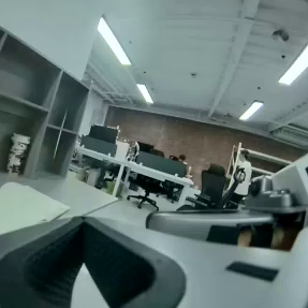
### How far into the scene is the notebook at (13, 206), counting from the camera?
0.322 m

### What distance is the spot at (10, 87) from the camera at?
0.456 m

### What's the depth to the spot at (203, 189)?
2.891 m

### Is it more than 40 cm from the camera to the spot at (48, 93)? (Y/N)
Y

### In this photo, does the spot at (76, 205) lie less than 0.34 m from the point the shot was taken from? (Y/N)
N

